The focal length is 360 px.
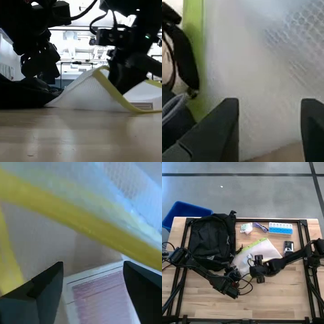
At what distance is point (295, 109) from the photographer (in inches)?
7.64

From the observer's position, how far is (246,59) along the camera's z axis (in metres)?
0.22

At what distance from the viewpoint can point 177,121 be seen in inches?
7.74

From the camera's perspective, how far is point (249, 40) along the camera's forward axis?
0.742ft

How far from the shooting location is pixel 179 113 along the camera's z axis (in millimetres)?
199

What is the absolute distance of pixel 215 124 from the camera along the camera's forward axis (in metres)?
0.08

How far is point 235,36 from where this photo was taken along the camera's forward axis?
234 millimetres

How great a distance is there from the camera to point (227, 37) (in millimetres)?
238

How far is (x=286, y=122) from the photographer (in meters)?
0.20
